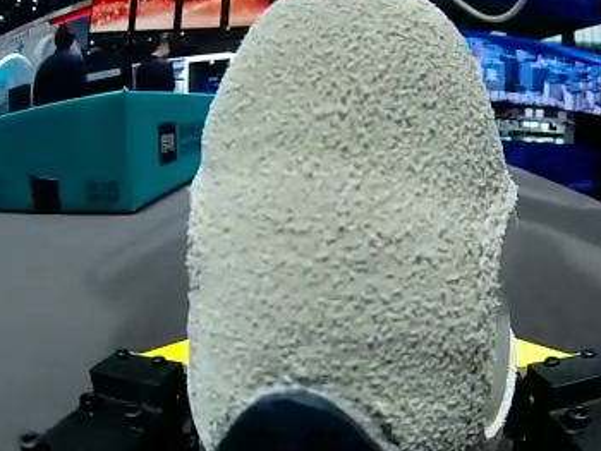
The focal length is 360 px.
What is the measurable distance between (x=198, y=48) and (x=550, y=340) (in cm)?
535.6

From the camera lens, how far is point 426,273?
0.05 metres

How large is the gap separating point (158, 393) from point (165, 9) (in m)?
5.74

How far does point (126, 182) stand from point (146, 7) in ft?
18.10

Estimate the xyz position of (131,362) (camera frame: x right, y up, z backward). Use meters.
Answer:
(-0.043, -0.034, -0.079)

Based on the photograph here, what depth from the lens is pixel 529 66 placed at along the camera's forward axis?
7.321 ft

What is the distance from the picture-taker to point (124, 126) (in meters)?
0.37

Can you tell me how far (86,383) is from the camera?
0.445 ft

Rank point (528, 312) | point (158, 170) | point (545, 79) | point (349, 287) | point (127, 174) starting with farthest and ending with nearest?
point (545, 79), point (158, 170), point (127, 174), point (528, 312), point (349, 287)

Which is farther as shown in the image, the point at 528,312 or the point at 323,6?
the point at 528,312

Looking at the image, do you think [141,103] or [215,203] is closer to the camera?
[215,203]

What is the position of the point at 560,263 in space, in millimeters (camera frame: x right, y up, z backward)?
(196, -32, -225)

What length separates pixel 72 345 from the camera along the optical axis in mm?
161

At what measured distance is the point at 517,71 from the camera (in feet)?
7.36

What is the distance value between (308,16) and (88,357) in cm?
18.0

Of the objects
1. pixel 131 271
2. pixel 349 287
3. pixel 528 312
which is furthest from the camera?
pixel 131 271

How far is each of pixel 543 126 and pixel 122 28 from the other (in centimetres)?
555.6

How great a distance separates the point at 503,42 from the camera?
218.5cm

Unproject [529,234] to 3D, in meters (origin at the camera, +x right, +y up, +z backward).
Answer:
(0.209, -0.010, -0.287)

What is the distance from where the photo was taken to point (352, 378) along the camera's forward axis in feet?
0.17

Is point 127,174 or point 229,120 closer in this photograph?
point 229,120

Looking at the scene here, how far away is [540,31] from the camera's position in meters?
2.43

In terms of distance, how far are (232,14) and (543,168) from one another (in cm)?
444.2
